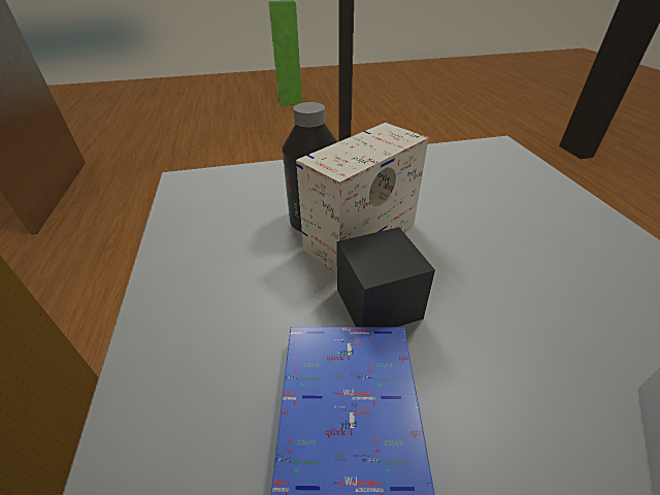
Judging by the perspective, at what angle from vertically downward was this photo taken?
About 50°
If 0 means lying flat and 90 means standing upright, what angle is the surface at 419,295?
About 90°
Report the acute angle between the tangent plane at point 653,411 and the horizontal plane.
About 90°
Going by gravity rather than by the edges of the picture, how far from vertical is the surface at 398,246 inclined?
About 90°
